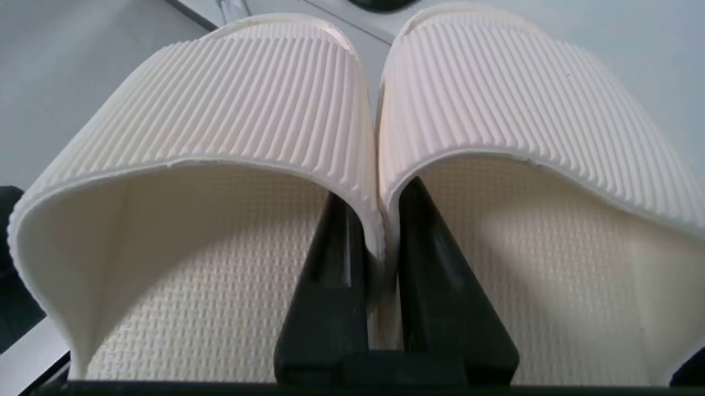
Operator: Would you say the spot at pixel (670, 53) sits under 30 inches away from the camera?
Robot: Yes.
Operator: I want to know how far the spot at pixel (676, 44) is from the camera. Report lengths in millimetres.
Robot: 306 millimetres.
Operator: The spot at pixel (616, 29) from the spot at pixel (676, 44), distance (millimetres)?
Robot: 48 millimetres.
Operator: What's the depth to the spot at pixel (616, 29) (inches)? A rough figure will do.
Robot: 13 inches.
